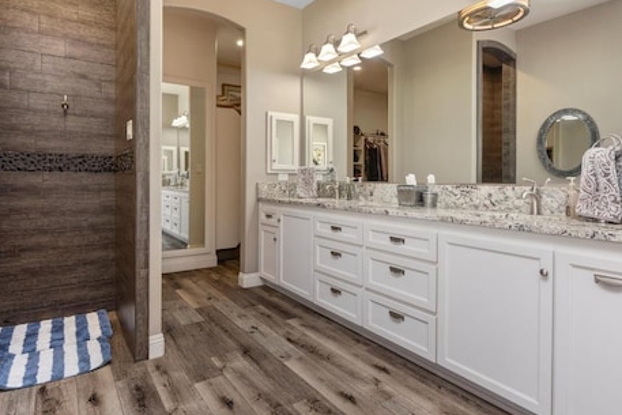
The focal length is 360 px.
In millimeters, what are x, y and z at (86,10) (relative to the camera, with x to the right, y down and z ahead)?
(-1740, -1528, 2560)

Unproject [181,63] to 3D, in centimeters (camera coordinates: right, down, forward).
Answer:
(-148, -165, 389)

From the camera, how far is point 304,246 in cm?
296

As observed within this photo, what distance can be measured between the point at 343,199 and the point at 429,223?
129cm

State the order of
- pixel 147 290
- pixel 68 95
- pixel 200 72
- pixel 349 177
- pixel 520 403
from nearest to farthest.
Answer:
pixel 520 403 → pixel 147 290 → pixel 68 95 → pixel 349 177 → pixel 200 72

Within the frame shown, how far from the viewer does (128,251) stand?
226cm

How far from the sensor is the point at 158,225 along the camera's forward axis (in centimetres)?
210

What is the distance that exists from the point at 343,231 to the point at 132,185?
1.41 meters

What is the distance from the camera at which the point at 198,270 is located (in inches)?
163

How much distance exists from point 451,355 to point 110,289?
8.11ft

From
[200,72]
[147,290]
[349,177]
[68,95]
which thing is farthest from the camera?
[200,72]

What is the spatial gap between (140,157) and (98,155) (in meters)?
1.00

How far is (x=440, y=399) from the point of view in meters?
1.86

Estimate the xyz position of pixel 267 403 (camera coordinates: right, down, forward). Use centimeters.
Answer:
(-21, 91, 177)

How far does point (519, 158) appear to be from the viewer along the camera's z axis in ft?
7.23

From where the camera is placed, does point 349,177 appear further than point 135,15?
Yes

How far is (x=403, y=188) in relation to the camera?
8.84 feet

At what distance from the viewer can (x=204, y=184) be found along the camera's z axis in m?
4.18

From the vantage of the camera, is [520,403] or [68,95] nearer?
[520,403]

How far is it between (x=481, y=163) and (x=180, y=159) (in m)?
3.12

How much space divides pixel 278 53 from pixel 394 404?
10.4 feet

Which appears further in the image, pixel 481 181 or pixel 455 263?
pixel 481 181

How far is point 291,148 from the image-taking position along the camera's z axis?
12.2ft
